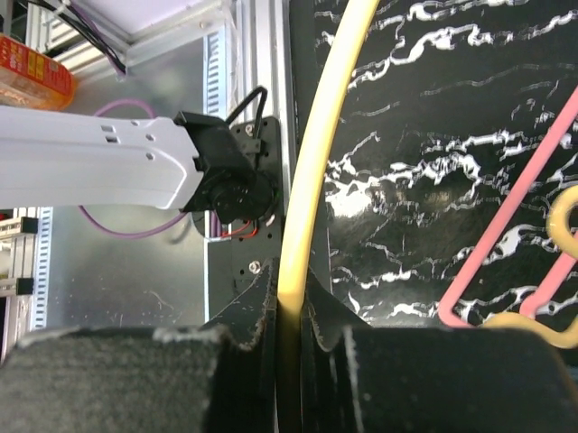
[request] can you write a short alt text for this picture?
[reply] a gripper holds a long yellow strip above a black marbled surface, with a white robot arm off to the left.
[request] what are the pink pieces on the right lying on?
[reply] the black surface with white veins
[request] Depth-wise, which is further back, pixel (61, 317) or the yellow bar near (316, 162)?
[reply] Pixel (61, 317) is further.
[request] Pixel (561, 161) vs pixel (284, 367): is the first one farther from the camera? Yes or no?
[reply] Yes
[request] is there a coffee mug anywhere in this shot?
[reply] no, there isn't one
